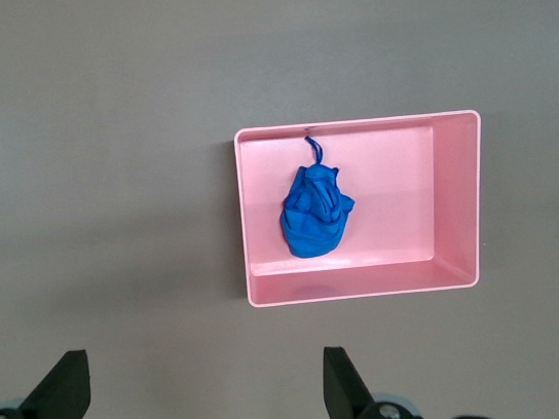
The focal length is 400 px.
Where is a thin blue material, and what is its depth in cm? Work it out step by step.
Location: (315, 208)
Edges: (289, 192), (350, 212)
Size in the image = √((350 - 289)² + (212 - 192)²) = 64 px
Actual size ≈ 9.8 cm
Distance = focal length × actual size / size in the image = 400 × 9.8 / 64 = 61.3 cm
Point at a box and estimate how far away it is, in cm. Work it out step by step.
Location: (409, 167)
Edges: (241, 218), (478, 199)
Size in the image = √((478 - 241)² + (218 - 199)²) = 238 px
Actual size ≈ 33.0 cm
Distance = focal length × actual size / size in the image = 400 × 33.0 / 238 = 55.5 cm
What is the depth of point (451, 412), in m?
0.684
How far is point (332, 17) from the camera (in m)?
0.570
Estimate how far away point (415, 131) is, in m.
0.602
